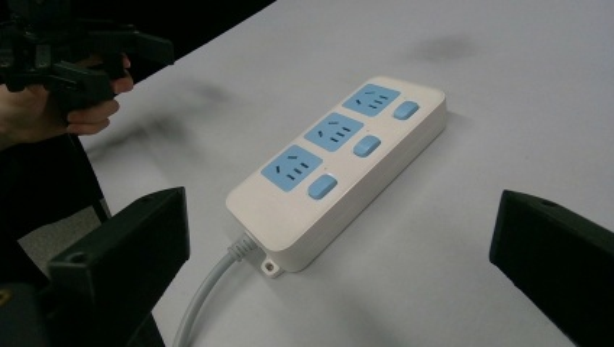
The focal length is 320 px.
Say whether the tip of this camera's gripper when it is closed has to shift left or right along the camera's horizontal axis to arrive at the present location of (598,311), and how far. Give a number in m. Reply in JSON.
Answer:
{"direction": "right", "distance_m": 0.050}

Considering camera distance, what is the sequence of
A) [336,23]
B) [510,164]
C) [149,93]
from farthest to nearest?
[149,93] > [336,23] > [510,164]

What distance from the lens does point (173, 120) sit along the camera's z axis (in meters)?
0.397

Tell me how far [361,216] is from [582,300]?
0.477 ft

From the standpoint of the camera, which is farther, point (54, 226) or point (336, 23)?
point (54, 226)

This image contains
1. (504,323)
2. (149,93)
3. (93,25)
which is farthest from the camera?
(149,93)

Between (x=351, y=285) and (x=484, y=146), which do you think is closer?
(x=351, y=285)

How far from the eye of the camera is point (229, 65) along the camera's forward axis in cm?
46.2

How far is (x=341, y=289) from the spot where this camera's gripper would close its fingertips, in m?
0.091

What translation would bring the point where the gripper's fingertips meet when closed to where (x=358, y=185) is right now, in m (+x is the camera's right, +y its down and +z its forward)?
(0.023, 0.001, 0.081)

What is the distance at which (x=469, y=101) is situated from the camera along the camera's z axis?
0.251 metres

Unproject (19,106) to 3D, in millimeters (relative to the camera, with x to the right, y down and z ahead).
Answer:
(-267, -63, 291)

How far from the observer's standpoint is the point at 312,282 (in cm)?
18.8

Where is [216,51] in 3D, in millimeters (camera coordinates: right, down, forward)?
(-152, -206, 529)

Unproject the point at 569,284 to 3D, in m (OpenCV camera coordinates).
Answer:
(0.058, 0.024, 0.068)

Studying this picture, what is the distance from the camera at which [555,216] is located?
7.2 cm

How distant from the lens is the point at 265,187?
0.699 feet

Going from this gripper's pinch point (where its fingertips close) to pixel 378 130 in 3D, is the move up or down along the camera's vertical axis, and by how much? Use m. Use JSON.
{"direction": "up", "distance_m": 0.036}

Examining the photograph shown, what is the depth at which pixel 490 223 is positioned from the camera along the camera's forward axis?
178 millimetres

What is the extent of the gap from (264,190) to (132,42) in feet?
0.778

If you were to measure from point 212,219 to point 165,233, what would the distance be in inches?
7.00

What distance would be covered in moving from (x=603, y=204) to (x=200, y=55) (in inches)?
21.74

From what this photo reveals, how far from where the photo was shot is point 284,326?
175mm

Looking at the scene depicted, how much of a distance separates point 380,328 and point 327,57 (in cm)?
31.3

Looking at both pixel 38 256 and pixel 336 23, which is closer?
pixel 336 23

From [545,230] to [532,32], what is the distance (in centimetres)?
29.9

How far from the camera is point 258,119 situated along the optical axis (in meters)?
0.334
